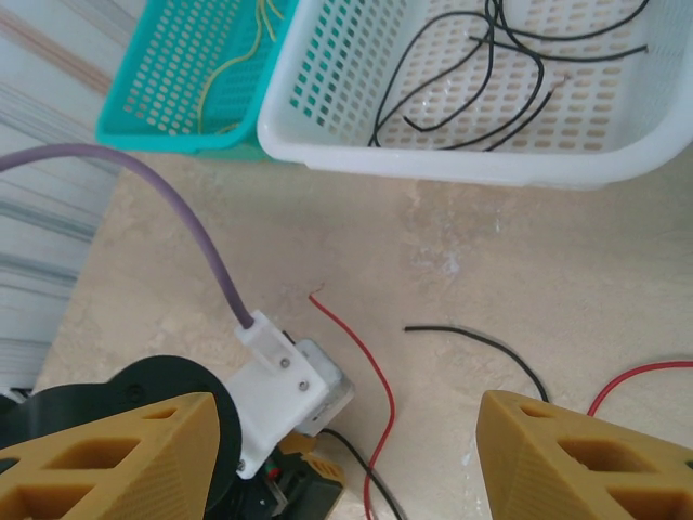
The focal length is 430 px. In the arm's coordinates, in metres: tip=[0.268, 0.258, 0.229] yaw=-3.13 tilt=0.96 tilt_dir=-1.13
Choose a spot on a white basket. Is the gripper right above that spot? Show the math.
White basket: pixel (617, 119)
Spot straight below the gripper: (525, 419)
Offset right in the picture ≈ 0.086 m
Offset up in the picture ≈ 0.185 m
Picture right, in the arm's axes = (cos(yaw), sin(yaw)) = (cos(-3.13), sin(-3.13)) = (-1.000, -0.012)
Picture up, in the arm's axes = (-sin(yaw), cos(yaw)) = (0.012, -1.000)
Move = offset right * picture right + offset up * picture up = 0.086 * (-1.000, -0.012) + 0.185 * (0.012, -1.000) = (-0.084, -0.186) m
Goal = tip + move = (0.268, 0.258) + (-0.084, -0.186) = (0.184, 0.072) m
Length of the move = sqrt((-0.084)^2 + (-0.186)^2) = 0.204 m
Lined up (within 0.02 m)? 0.204 >= 0.02, so no
